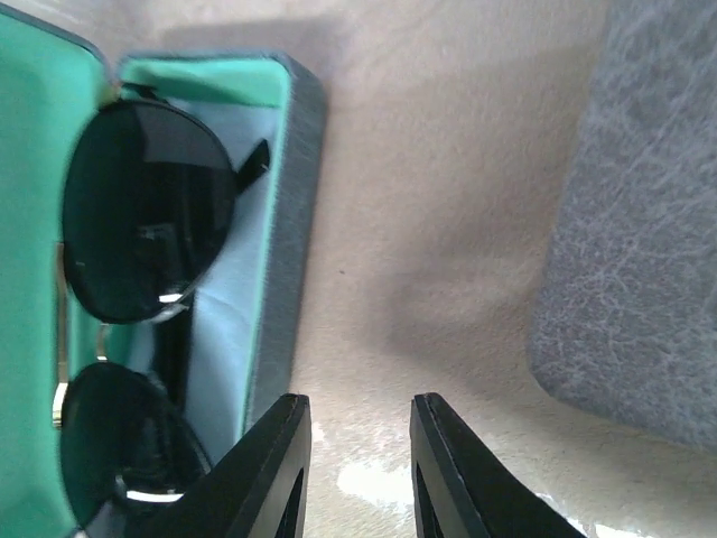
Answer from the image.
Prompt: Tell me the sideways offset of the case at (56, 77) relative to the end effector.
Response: I'd say 85 millimetres to the left.

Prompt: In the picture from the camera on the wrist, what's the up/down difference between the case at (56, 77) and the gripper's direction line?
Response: A correction of 66 millimetres up.

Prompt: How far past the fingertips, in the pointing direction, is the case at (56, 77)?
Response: Looks like 59 millimetres.

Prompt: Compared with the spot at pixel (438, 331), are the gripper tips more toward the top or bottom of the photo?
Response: The gripper tips are nearer the bottom of the photo than the spot at pixel (438, 331).

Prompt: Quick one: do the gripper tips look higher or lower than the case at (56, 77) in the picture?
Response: The gripper tips are lower in the picture.

